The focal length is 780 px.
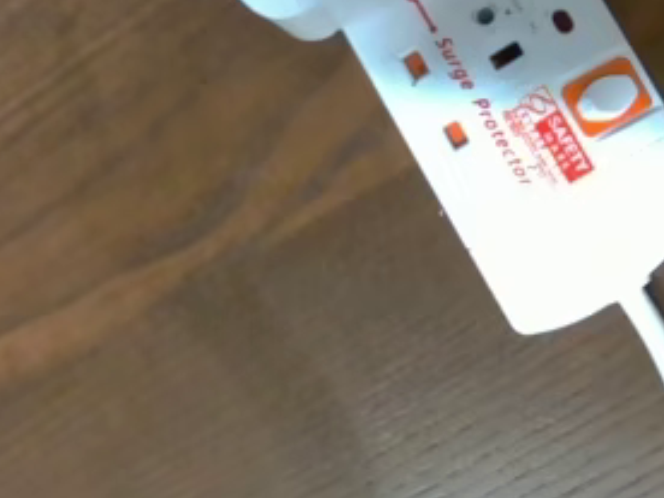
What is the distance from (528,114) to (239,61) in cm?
9.9

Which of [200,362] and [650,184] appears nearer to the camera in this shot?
[650,184]

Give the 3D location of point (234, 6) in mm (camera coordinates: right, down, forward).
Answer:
(-30, -77, 257)

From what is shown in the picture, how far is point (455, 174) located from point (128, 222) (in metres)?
0.12

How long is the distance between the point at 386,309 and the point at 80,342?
0.11 meters

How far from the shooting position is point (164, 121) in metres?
0.27

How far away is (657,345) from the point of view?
8.06 inches

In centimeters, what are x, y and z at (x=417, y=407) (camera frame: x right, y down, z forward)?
(2.7, 5.0, 24.0)

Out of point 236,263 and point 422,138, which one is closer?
point 422,138

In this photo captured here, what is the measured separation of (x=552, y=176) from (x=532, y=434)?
3.16 inches

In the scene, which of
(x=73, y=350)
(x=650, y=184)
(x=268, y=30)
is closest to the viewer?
(x=650, y=184)

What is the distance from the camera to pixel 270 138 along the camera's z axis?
10.00 inches

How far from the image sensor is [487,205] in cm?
20.9

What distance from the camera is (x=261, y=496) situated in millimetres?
257

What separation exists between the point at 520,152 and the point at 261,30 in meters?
0.10

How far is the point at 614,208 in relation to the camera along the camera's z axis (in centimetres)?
19.8

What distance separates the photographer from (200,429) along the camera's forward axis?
0.26 m

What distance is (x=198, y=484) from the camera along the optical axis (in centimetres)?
26.4

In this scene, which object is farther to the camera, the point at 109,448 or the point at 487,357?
the point at 109,448

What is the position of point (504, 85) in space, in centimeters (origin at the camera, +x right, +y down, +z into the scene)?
(4.6, -4.3, 20.6)

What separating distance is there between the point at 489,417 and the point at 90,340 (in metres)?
0.14

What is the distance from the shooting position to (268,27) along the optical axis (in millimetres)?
254

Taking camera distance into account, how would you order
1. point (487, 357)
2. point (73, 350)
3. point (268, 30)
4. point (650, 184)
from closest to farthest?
point (650, 184) < point (487, 357) < point (268, 30) < point (73, 350)
